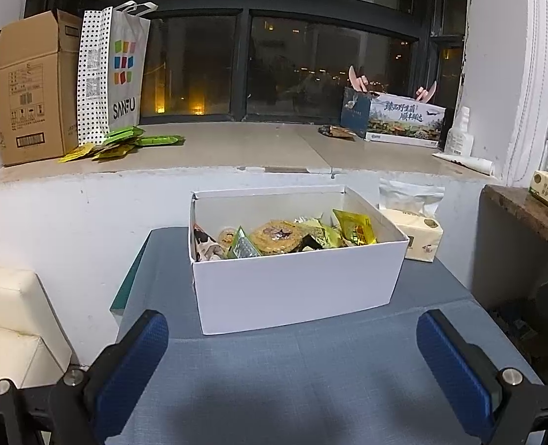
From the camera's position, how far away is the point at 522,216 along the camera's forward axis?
54.0cm

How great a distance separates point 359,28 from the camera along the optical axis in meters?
0.93

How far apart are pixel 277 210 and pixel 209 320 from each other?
0.787ft

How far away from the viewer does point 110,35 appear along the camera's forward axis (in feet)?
1.99

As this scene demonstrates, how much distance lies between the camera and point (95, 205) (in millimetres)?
558

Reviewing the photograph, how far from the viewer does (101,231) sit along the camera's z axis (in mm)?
587

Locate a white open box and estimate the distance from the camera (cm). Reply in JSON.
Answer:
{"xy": [295, 287], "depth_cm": 36.0}

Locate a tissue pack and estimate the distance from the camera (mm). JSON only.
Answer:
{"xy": [418, 236], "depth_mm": 511}

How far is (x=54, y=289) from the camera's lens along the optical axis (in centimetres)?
63.9

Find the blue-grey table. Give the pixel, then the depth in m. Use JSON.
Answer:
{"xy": [300, 400], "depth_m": 0.288}

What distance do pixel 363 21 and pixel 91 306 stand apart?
126.7cm

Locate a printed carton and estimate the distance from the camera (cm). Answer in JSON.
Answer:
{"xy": [404, 120], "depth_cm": 87.1}

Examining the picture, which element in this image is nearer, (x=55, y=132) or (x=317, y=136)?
(x=55, y=132)

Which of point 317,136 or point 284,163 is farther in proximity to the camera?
point 317,136

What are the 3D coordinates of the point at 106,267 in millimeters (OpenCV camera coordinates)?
(-395, 103, 628)

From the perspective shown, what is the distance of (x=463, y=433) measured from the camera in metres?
0.23

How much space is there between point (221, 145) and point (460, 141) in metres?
0.72

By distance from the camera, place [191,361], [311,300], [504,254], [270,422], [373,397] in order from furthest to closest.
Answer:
[504,254] → [311,300] → [191,361] → [373,397] → [270,422]

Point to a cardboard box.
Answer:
[35, 91]

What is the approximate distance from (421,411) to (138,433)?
0.31 metres

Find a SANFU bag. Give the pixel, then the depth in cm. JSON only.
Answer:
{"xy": [113, 76], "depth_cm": 69.7}

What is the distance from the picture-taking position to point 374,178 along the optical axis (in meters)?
0.62

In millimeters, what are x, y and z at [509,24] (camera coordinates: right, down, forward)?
(666, -580, 526)
